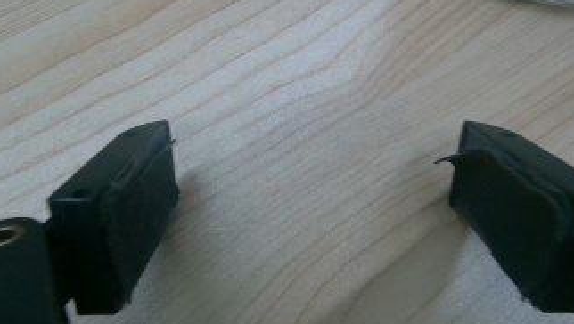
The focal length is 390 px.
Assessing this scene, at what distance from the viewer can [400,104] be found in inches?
4.66

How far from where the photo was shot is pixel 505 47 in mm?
127

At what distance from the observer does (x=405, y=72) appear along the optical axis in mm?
123

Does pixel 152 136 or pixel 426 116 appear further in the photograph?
pixel 426 116

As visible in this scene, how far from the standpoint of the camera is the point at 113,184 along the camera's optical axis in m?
0.068

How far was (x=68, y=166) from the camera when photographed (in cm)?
11.0

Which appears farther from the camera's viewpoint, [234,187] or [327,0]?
[327,0]

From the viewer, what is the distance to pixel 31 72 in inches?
4.77

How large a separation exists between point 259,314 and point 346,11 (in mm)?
100

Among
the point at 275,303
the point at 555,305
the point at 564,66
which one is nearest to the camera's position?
the point at 555,305

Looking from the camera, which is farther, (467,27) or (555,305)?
(467,27)

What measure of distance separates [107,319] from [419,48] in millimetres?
120

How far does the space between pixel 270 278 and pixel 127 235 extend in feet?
0.135

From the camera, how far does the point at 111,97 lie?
11.8 cm

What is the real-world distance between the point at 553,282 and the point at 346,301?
46 mm

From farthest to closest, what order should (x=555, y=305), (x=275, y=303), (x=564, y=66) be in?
(x=564, y=66) > (x=275, y=303) > (x=555, y=305)

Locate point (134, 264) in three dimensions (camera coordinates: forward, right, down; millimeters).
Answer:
(73, -29, 19)

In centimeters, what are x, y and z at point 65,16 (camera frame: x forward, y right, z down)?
(13.0, -7.6, -5.0)

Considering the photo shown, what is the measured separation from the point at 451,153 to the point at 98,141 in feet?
0.338

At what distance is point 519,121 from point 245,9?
95mm

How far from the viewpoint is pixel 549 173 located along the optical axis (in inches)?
2.70

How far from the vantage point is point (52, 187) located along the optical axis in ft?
0.352

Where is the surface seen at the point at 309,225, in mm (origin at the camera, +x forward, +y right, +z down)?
(104, 6, 17)
